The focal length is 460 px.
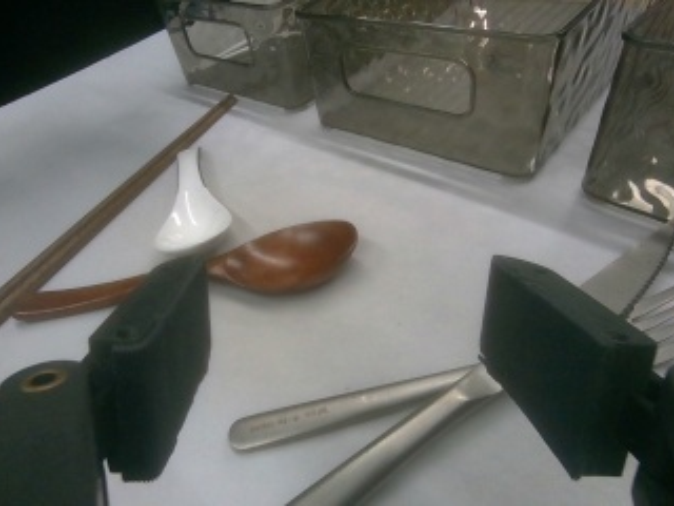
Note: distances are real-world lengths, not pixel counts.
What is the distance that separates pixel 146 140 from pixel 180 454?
0.855ft

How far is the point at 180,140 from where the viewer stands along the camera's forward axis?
336mm

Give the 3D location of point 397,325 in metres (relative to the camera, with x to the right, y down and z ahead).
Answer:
(0.025, 0.031, 0.198)

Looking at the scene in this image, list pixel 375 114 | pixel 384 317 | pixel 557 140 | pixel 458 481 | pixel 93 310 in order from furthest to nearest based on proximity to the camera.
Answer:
pixel 375 114
pixel 557 140
pixel 93 310
pixel 384 317
pixel 458 481

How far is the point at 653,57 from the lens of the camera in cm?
17.7

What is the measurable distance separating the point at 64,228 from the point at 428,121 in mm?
235

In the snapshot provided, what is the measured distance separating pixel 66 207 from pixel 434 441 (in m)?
0.276

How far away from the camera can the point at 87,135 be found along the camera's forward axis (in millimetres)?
371

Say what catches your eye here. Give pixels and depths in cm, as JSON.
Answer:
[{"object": "white spoon", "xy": [192, 216], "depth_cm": 25.8}, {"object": "brown wooden spoon", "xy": [281, 258], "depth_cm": 21.2}, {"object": "knife", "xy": [354, 405], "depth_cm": 16.9}, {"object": "fork", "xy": [405, 443], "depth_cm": 15.3}]

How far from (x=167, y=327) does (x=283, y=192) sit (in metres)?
0.209

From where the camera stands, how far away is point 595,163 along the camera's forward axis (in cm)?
22.0

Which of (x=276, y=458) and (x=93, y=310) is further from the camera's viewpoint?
(x=93, y=310)

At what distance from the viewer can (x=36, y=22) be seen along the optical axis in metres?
0.913

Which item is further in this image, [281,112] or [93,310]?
[281,112]

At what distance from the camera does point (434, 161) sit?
10.87 inches

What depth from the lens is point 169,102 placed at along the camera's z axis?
1.290 ft

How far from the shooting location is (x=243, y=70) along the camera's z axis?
0.351 metres

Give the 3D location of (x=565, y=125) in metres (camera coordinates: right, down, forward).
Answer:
(0.124, -0.069, 0.257)
